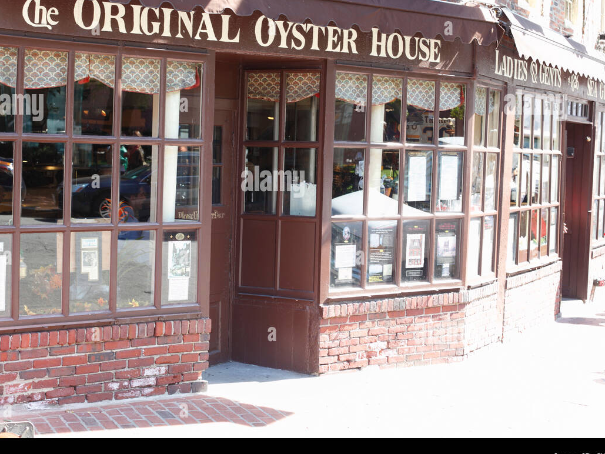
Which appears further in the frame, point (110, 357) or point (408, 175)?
point (408, 175)

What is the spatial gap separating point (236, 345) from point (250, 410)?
59.4 inches

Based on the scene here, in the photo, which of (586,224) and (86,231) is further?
(586,224)

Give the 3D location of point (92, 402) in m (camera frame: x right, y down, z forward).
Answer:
(-1.61, 1.35, 6.06)

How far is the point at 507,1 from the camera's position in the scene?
8811mm

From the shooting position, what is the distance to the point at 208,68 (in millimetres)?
6436

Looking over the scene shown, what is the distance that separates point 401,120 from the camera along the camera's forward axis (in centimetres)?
773

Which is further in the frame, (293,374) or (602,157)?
(602,157)

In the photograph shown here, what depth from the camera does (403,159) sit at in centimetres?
778

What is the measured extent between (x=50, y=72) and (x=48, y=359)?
2.12 m

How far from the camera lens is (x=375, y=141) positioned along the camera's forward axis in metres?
7.57

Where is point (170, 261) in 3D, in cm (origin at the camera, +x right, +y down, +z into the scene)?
(-108, 28, 643)

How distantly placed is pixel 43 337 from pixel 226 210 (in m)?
2.29

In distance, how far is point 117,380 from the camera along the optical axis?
616cm

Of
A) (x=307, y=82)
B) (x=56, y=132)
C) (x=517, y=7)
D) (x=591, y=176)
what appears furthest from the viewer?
(x=591, y=176)

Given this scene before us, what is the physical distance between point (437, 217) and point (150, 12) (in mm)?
3614

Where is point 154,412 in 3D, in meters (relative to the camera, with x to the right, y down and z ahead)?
(-1.12, 1.40, 5.96)

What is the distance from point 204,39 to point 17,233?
6.96ft

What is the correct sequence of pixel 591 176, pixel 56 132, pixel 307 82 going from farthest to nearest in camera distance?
pixel 591 176 → pixel 307 82 → pixel 56 132

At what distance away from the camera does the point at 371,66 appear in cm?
737

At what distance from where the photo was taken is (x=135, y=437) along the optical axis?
539cm

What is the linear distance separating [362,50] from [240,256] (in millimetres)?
2248

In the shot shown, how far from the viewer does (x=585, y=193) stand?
1190 cm
